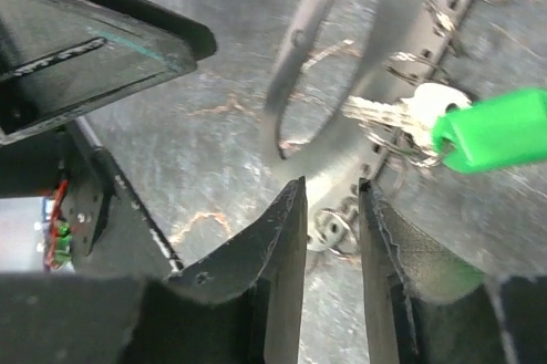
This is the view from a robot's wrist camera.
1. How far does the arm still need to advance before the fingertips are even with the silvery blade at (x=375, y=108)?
4.6 cm
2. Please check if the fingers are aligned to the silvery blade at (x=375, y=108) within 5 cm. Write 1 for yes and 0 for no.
1
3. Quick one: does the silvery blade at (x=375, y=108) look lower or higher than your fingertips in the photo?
higher
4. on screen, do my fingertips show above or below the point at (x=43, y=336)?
above
